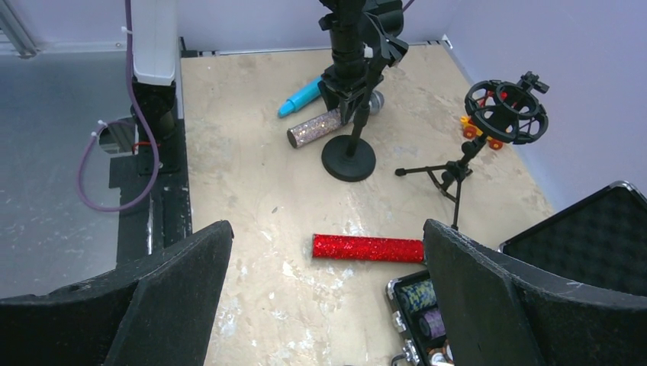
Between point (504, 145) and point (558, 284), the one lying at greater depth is point (504, 145).
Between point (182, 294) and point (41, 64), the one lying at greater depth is point (41, 64).
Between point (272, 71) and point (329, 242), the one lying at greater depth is point (272, 71).
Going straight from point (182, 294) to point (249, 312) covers 43.5 centimeters.
